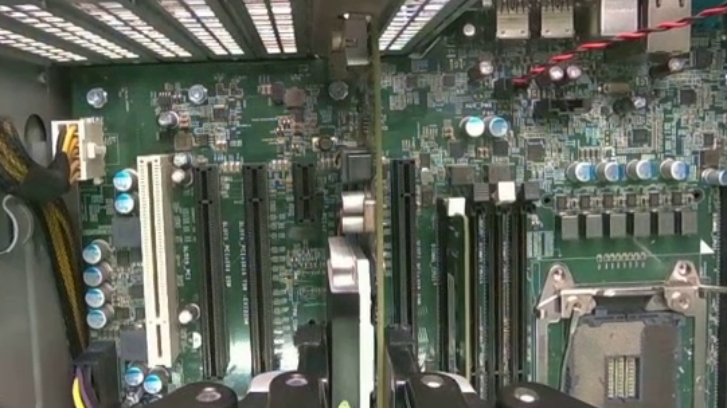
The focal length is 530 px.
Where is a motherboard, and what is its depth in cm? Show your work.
Pixel: (548, 214)
Endpoints: (80, 202), (720, 237)
Size in pixels = √((720 - 80)² + (237 - 202)²) = 641 px
Real size ≈ 27.6 cm
Depth = focal length × real size / size in pixels = 530 × 27.6 / 641 = 22.8 cm
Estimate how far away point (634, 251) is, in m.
0.23
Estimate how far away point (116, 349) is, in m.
0.22
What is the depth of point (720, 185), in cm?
22.8
